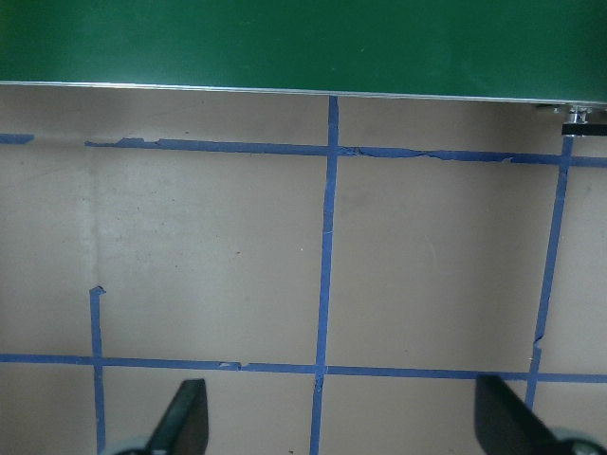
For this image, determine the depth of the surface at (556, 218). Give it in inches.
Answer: about 18.0 in
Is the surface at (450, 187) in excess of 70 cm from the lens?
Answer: no
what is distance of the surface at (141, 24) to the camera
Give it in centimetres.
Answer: about 35.5 cm
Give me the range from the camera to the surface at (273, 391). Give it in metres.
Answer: about 0.491 m
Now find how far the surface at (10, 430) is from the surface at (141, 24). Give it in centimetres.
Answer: about 47.2 cm
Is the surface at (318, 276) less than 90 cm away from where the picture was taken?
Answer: yes
